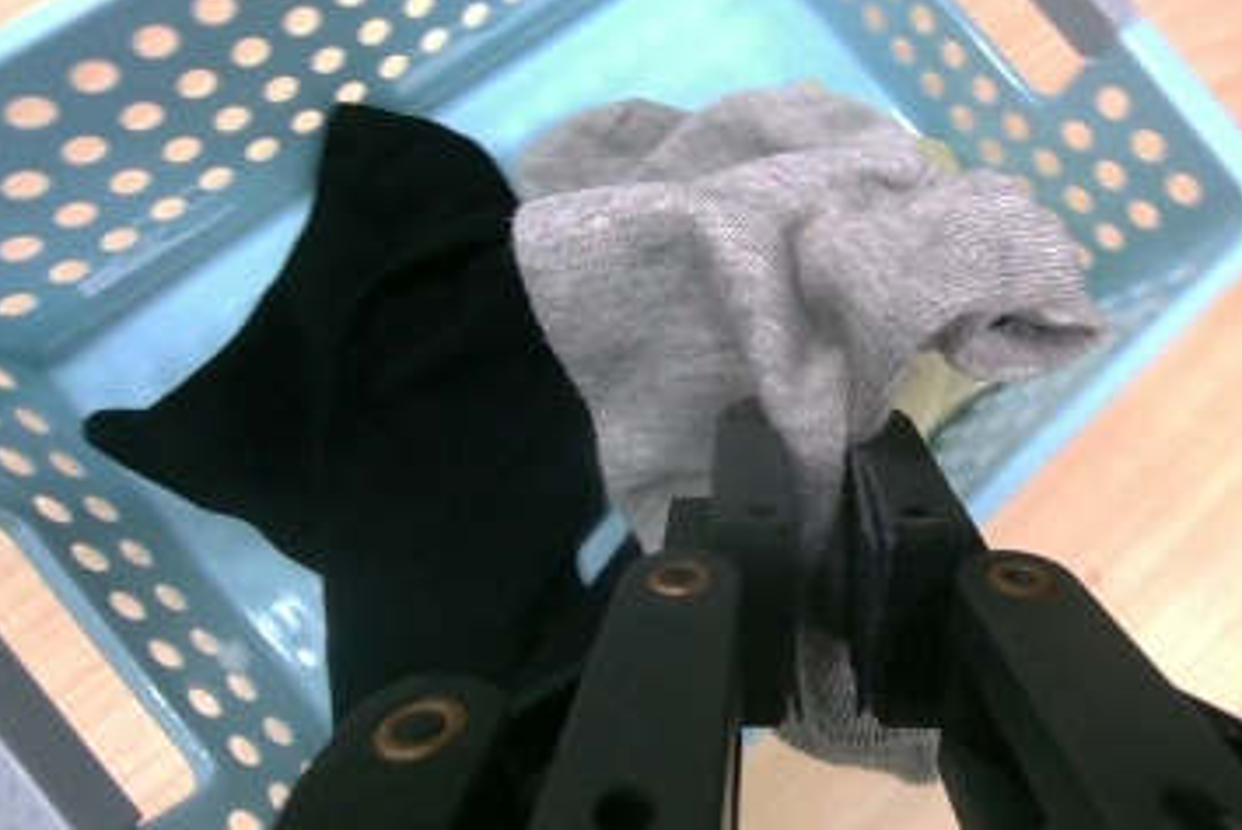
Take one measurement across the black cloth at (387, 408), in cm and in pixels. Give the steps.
Physical size ≈ 12.8 cm
Edges: (275, 283), (564, 607)
Size in the image = √((564 − 275)² + (607 − 283)²) = 434 px
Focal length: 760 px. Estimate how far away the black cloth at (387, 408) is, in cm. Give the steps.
Depth = focal length × physical size / size in the image = 760 × 12.8 / 434 = 22.4 cm
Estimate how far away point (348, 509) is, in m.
0.209
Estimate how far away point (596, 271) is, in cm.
10.1
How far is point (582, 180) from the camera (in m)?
0.240
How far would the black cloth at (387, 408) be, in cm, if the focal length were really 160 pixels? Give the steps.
Depth = focal length × physical size / size in the image = 160 × 12.8 / 434 = 4.7 cm
